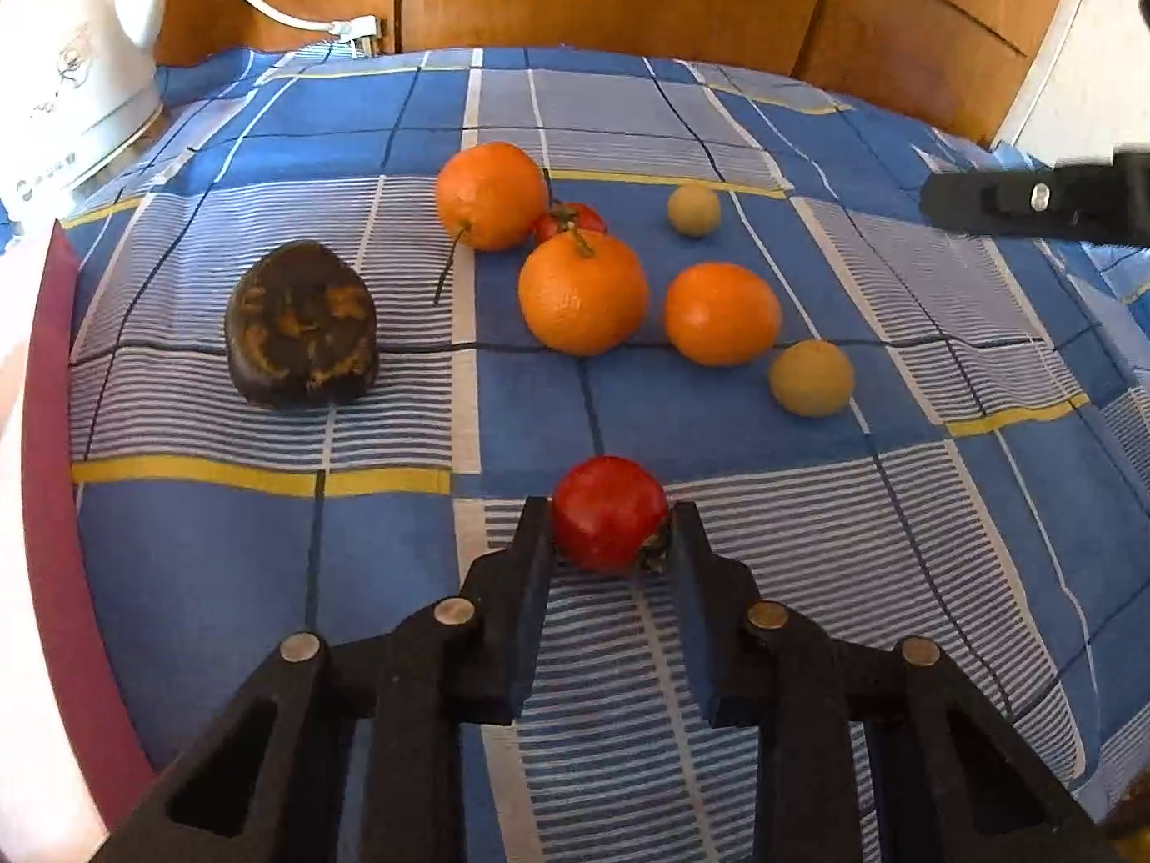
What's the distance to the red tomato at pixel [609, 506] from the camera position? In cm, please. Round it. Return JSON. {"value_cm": 11}
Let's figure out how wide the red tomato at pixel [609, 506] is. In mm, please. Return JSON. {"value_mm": 24}
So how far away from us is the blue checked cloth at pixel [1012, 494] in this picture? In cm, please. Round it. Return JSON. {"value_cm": 15}
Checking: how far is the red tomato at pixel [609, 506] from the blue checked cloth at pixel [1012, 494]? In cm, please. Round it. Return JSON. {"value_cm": 17}
